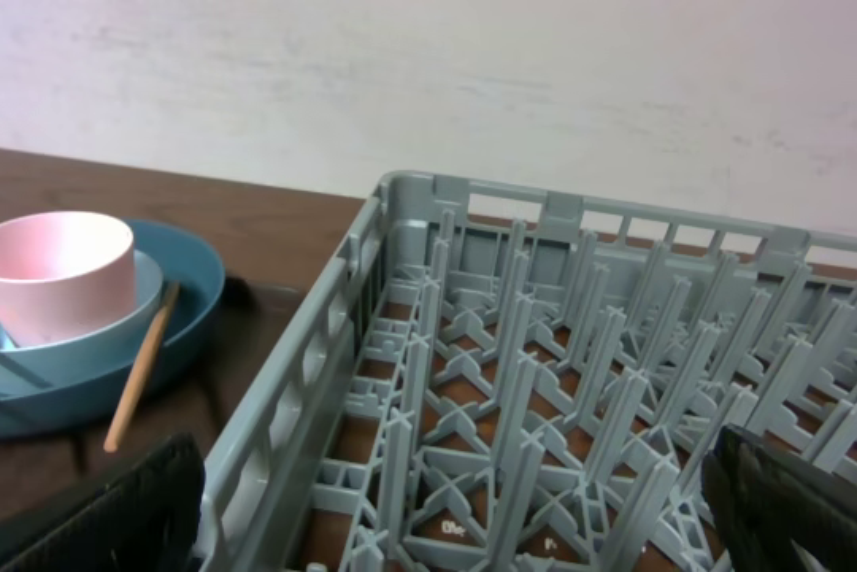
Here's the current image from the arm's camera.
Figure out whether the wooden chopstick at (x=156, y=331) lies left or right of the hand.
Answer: Left
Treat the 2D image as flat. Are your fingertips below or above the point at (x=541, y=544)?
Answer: Above
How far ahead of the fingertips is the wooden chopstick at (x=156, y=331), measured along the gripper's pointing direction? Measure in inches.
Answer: 6.9 in
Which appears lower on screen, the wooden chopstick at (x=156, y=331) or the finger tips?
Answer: The finger tips
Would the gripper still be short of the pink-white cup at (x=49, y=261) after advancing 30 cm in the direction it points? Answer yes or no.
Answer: No
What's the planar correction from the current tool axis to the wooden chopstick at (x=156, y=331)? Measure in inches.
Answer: Left: 6.4 in; down: 2.8 in
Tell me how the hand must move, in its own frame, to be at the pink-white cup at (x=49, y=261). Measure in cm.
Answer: Left: 23.3 cm; down: 4.1 cm; forward: 20.4 cm
